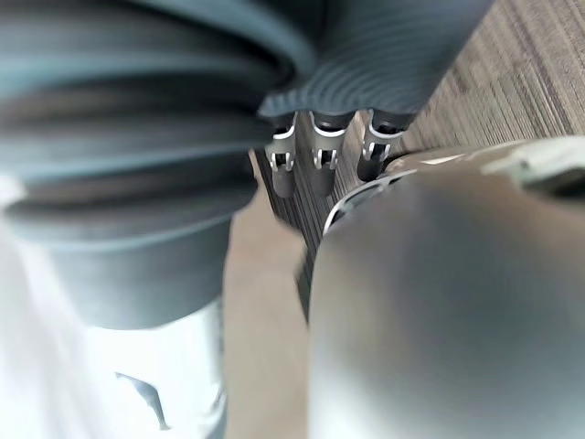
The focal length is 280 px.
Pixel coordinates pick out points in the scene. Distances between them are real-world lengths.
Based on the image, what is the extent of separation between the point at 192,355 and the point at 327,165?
0.427ft

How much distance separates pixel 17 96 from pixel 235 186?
0.132 feet

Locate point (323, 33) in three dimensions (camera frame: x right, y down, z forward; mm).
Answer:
(9, -44, 62)

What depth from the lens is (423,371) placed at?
0.079m

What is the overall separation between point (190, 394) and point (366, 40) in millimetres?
117

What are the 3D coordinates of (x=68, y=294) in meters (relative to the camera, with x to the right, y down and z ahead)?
(-0.052, 0.015, 0.066)

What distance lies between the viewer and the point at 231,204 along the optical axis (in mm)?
65

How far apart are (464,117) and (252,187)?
610 millimetres

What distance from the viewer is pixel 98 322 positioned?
6.8 centimetres

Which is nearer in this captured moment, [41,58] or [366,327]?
[41,58]

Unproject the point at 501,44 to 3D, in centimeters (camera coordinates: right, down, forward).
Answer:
(39.6, -34.1, 49.8)

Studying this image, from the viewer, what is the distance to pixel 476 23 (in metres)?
0.069

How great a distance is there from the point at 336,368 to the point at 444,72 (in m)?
0.103

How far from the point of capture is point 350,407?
92 millimetres

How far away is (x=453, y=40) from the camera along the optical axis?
70 mm

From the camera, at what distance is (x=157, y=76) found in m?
0.047

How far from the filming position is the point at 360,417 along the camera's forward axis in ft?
0.294

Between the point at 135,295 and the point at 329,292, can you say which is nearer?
the point at 135,295

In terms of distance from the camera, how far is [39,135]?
45 mm

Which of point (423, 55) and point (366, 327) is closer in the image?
point (423, 55)

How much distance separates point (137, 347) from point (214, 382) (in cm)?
3.5

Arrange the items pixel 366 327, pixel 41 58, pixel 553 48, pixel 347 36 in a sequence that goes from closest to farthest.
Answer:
pixel 41 58
pixel 347 36
pixel 366 327
pixel 553 48

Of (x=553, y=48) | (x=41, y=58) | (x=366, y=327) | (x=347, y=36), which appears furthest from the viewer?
(x=553, y=48)
